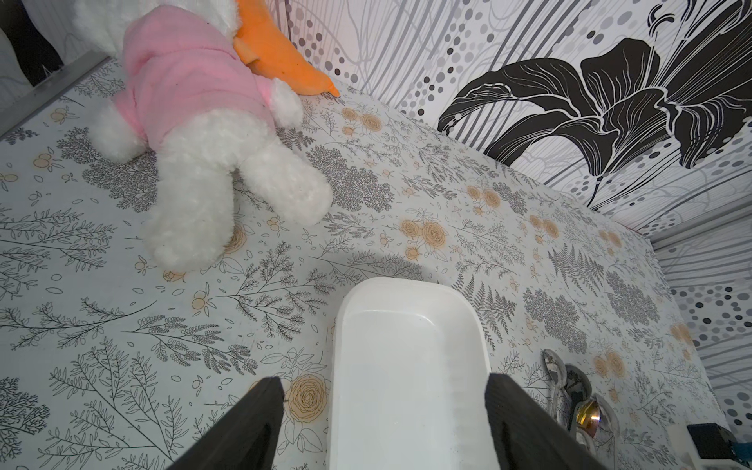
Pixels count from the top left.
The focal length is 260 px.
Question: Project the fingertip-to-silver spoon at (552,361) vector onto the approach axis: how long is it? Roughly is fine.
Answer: approx. 0.21 m

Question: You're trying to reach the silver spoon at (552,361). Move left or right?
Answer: right

